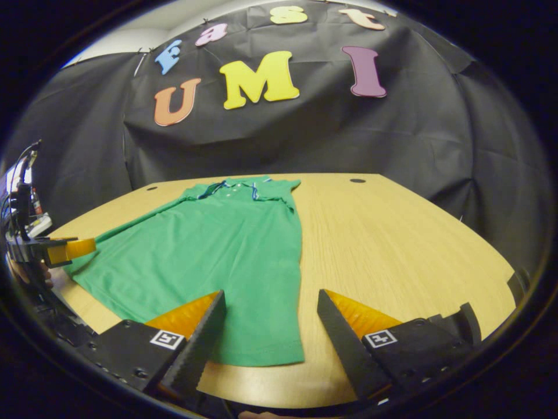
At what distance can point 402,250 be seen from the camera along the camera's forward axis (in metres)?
0.215

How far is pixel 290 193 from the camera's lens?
48.0cm

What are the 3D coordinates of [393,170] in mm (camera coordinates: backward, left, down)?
(-643, -471, -182)

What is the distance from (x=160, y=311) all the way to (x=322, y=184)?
1.733 feet

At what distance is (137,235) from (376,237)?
0.442 meters

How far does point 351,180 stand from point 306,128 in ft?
0.973

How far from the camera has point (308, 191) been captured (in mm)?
497

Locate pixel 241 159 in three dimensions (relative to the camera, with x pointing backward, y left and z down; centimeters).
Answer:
(-78.4, 16.4, -25.3)

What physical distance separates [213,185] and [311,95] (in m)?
0.543

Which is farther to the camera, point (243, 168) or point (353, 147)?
point (243, 168)

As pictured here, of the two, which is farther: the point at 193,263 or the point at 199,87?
the point at 199,87

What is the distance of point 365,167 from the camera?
0.689 meters

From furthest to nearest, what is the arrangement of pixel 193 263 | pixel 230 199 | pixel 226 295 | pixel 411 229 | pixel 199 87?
pixel 199 87 > pixel 230 199 > pixel 411 229 > pixel 193 263 > pixel 226 295

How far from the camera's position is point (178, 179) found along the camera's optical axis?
883 mm

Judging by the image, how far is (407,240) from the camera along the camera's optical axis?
0.235m

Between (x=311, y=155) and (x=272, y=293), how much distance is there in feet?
2.175

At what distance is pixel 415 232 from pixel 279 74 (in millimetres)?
793

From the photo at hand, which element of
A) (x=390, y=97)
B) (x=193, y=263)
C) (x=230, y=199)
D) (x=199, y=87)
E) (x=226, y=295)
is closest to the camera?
(x=226, y=295)

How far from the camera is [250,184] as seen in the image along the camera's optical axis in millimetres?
566

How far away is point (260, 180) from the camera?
609mm

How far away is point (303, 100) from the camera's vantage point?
0.614m

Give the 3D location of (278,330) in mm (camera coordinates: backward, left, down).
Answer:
(-127, -1, 117)

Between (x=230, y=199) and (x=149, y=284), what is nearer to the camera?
(x=149, y=284)
